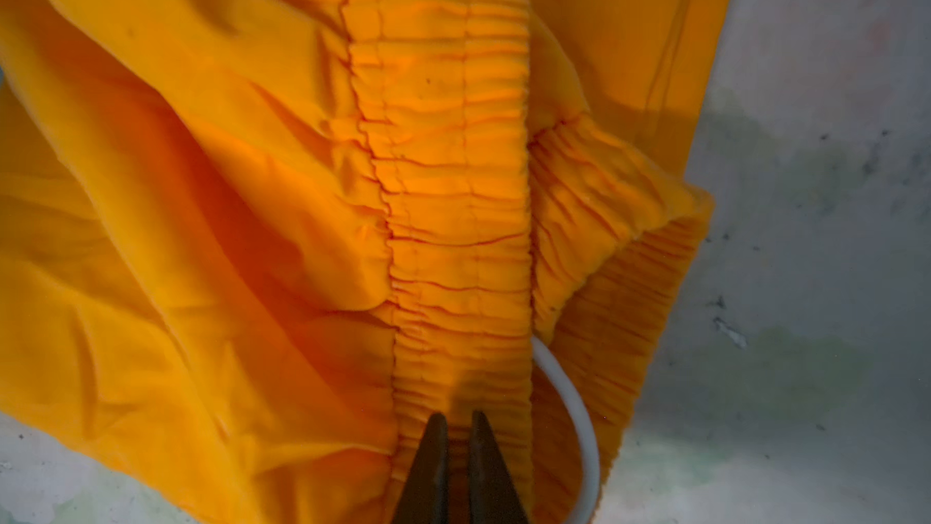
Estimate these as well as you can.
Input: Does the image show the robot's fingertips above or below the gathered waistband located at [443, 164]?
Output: In the image, the robot's fingertips are below the gathered waistband located at [443, 164].
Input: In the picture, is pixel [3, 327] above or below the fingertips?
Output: In the picture, pixel [3, 327] is above the fingertips.
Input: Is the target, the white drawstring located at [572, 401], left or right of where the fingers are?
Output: Looks like right.
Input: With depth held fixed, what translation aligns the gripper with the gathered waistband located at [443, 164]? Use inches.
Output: Shift 0.0 inches left and 2.4 inches up.
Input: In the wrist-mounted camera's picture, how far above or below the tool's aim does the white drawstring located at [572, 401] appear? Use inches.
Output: Target offset 0.3 inches up.
